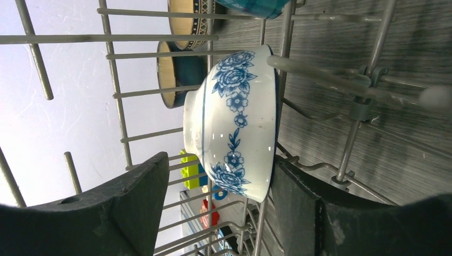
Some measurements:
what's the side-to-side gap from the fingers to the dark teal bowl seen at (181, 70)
Roughly 6.3cm to the left.

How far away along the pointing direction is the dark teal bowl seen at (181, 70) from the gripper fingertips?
Estimated 22.8cm.

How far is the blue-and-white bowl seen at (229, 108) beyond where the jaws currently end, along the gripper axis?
1.2cm ahead.

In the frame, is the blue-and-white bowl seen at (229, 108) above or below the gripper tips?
The blue-and-white bowl seen at (229, 108) appears above the gripper tips in the frame.

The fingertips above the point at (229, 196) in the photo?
Yes.

